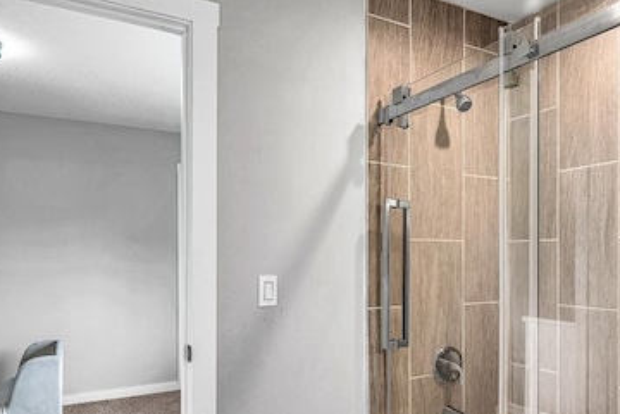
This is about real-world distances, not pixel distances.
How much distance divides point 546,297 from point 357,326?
894 millimetres

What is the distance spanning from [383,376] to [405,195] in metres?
0.77

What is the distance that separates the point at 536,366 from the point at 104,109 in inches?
174

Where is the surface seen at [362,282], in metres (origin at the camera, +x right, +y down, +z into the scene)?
(0.22, 0.31, 2.29)

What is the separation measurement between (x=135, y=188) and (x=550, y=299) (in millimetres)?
4680

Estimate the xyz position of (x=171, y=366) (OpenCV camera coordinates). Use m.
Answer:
(-1.34, 1.58, 5.57)

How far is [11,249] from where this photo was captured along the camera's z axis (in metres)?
5.11

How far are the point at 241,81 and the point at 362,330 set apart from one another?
1070mm

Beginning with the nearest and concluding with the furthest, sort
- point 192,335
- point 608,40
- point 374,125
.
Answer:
1. point 608,40
2. point 192,335
3. point 374,125

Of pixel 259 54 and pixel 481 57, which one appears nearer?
pixel 481 57

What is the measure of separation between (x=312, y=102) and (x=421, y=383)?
119 cm

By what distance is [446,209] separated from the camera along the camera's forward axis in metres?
2.01

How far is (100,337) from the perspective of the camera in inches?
210

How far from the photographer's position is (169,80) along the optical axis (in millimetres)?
4272

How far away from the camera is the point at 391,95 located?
237cm

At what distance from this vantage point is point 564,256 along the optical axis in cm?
159

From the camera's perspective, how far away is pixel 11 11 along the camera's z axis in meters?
3.26

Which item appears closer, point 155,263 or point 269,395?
point 269,395

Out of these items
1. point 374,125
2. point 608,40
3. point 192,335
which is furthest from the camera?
point 374,125

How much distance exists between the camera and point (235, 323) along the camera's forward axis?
2049mm

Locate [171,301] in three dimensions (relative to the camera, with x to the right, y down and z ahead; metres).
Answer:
(-1.34, 0.94, 5.67)

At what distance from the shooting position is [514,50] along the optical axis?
1683 mm

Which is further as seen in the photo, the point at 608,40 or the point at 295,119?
the point at 295,119
